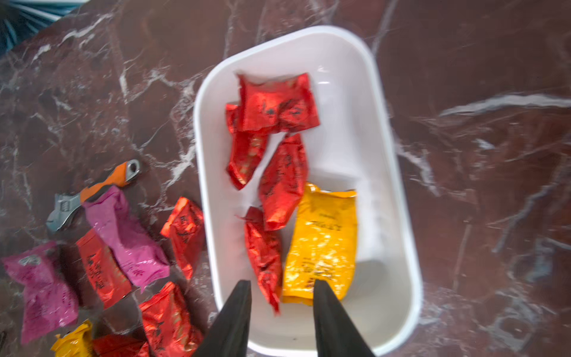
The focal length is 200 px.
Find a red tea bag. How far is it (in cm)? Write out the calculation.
Position in the image: (262, 242)
Edges: (250, 261), (280, 259)
Span in pixels = sqrt((280 - 250)^2 + (261 - 259)^2) = 30 px
Real span ≈ 2.9 cm
Distance = focal length * real span / span in pixels = 200 * 2.9 / 30 = 19.3 cm
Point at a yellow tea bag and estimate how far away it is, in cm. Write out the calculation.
Position in the image: (324, 242)
Edges: (291, 241), (355, 251)
Span in pixels = sqrt((355 - 291)^2 + (251 - 241)^2) = 65 px
Real span ≈ 5.9 cm
Distance = focal length * real span / span in pixels = 200 * 5.9 / 65 = 18.2 cm
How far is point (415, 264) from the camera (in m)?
0.14
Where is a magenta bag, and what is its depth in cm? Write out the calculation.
Position in the image: (139, 255)
Edges: (99, 197), (155, 279)
Span in pixels = sqrt((155 - 99)^2 + (279 - 197)^2) = 99 px
Real span ≈ 11.9 cm
Distance = focal length * real span / span in pixels = 200 * 11.9 / 99 = 24.0 cm
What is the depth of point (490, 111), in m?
0.19
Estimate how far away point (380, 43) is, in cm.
21.6
